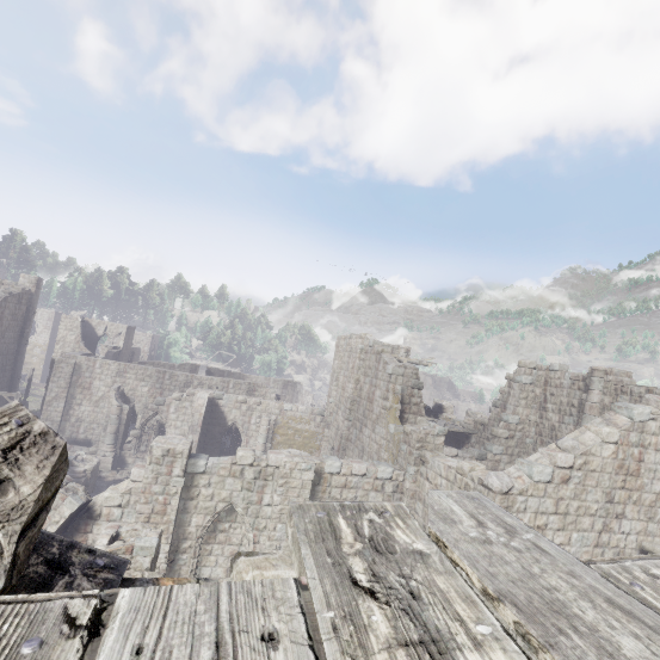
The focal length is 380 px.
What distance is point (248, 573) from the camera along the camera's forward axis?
6.11 ft

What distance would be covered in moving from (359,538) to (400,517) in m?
0.28

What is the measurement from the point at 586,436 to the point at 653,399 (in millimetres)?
3093

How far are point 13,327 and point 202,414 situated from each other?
19.8 meters

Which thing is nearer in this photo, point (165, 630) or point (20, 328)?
point (165, 630)

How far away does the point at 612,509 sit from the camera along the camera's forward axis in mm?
12159

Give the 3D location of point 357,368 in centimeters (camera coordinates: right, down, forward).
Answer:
(178, 262, 2472)

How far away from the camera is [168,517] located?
13.2 m

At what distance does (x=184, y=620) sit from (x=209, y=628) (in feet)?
0.26

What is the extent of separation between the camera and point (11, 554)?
4.09 feet

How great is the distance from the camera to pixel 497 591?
1277 mm

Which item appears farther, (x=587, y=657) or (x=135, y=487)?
(x=135, y=487)

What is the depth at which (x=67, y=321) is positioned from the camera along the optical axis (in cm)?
4064

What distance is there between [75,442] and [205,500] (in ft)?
68.2

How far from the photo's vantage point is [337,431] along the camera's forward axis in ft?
89.7

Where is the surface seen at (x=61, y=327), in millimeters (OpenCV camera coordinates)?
(-28341, -28, 40466)

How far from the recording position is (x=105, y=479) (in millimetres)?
23833

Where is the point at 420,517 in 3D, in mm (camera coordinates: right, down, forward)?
(3537, 7384, 14666)

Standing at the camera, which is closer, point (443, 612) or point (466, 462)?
point (443, 612)

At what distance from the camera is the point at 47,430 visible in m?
1.61

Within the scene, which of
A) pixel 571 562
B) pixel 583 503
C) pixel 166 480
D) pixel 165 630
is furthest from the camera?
pixel 166 480

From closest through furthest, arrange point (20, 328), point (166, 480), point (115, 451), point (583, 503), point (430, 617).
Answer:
1. point (430, 617)
2. point (583, 503)
3. point (166, 480)
4. point (115, 451)
5. point (20, 328)

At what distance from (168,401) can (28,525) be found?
92.2ft
